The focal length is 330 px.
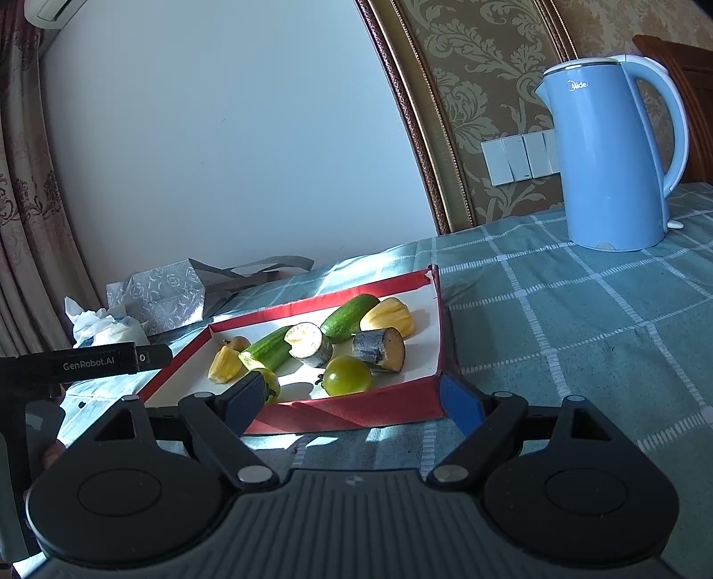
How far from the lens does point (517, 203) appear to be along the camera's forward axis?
587 millimetres

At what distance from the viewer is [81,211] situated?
918mm

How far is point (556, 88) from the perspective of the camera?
283mm

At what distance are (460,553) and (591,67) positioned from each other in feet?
1.400

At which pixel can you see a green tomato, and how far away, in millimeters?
(348, 375), 231 millimeters

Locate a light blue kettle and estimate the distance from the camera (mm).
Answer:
(611, 156), 268 mm

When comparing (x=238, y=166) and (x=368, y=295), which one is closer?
(x=368, y=295)

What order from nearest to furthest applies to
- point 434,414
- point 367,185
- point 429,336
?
point 434,414 < point 429,336 < point 367,185

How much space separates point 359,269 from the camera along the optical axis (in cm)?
54.3

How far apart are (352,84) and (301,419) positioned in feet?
2.226

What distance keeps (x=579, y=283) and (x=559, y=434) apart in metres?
0.278

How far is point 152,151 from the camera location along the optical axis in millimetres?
776

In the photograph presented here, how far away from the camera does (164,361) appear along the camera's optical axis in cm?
21.5

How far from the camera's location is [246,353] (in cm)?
30.4

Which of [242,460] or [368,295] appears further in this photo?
[368,295]

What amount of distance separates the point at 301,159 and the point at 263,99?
0.182 meters

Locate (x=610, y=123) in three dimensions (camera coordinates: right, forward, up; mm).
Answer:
(288, 251, 194)

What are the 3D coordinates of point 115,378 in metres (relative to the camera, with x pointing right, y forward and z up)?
(-0.414, 0.459, -0.144)

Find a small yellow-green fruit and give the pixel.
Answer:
(272,383)

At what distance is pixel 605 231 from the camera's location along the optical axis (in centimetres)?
30.4
